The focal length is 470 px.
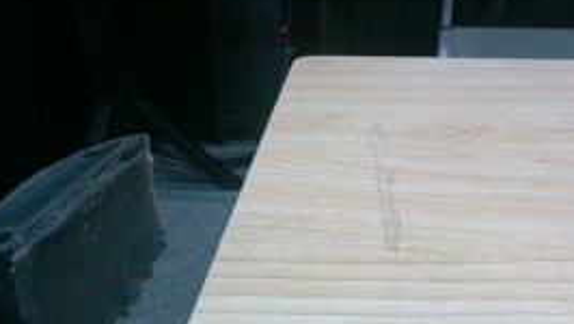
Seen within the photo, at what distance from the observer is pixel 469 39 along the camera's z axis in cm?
128.2

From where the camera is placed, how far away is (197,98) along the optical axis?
1390 millimetres

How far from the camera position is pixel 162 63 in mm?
1337

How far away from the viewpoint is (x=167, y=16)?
126.8 centimetres

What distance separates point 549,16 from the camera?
1332mm

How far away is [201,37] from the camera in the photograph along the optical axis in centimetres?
130.1

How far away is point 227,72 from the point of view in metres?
1.371
